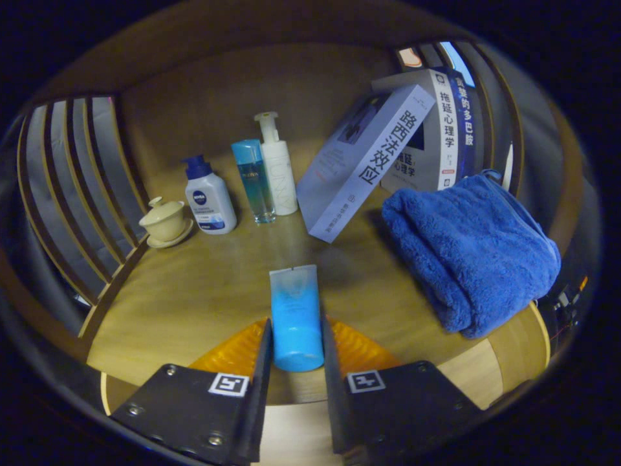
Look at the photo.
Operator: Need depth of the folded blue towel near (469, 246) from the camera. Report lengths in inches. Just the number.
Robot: 5.2
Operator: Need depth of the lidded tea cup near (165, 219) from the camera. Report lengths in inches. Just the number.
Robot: 10.2
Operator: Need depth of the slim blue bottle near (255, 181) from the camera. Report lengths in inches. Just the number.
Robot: 11.3
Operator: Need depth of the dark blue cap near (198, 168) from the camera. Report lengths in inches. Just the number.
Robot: 9.7
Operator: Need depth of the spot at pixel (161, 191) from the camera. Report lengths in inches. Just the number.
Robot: 12.8
